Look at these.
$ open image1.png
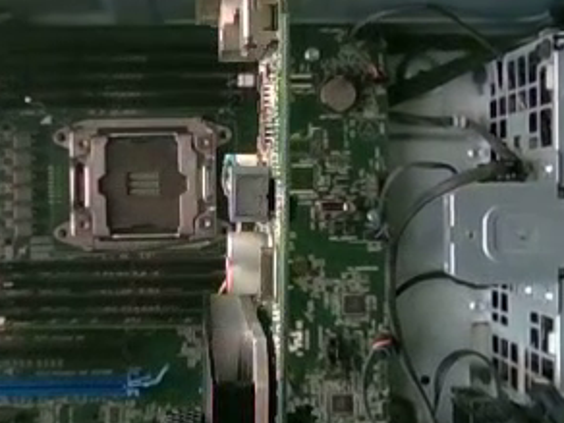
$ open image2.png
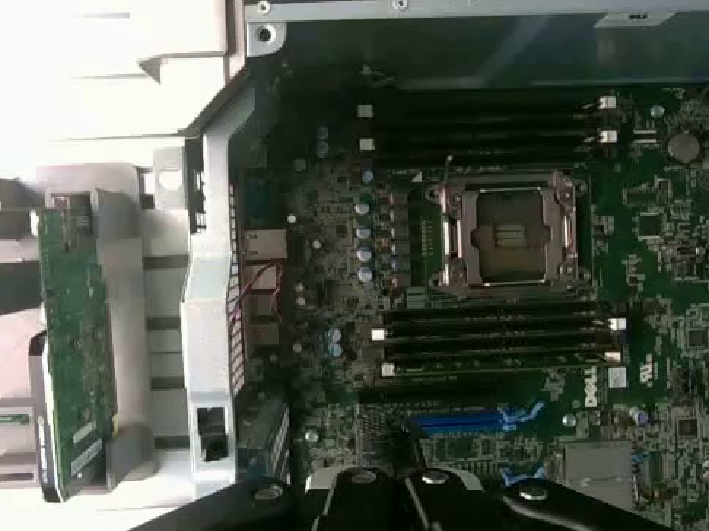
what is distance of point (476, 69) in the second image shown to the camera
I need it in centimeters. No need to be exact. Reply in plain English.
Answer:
About 32 cm.
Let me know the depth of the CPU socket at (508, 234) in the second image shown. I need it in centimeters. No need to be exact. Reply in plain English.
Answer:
Roughly 36 cm from the viewpoint.
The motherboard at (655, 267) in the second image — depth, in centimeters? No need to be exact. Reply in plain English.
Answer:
Depth: 36 cm.
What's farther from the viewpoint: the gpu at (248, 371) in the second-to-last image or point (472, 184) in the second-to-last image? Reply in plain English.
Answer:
Point (472, 184) in the second-to-last image.
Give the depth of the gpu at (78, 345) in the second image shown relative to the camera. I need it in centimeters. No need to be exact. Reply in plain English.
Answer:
That's 32 cm.
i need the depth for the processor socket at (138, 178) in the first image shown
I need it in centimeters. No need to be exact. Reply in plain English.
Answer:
I'd say 43 cm.
